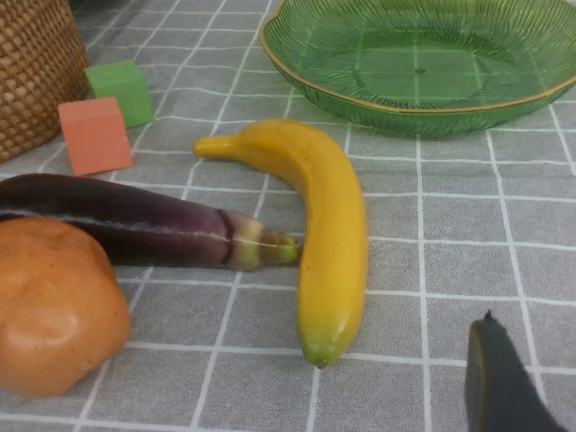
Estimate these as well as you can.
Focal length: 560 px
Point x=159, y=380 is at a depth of 25.5 cm.
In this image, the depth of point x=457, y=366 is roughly 24.5 cm.
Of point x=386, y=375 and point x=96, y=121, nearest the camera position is point x=386, y=375.
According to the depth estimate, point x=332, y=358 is 22.5 cm from the camera.
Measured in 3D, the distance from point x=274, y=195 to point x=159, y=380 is 13.6 cm.
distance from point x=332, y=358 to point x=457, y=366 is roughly 6.2 cm
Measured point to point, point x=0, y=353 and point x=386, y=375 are 15.5 cm apart.
